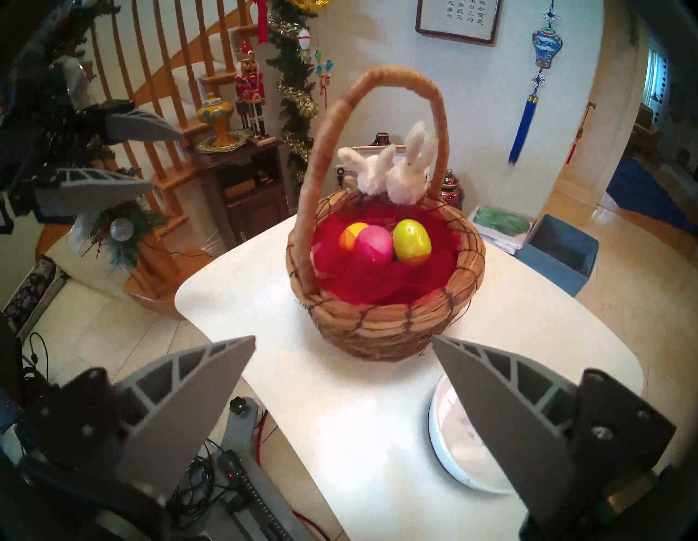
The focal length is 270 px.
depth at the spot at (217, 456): 30.7in
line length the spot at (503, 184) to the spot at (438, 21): 33.9in
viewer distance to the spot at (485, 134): 49.2in
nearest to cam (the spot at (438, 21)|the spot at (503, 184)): The spot at (438, 21)
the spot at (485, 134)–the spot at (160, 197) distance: 63.8in
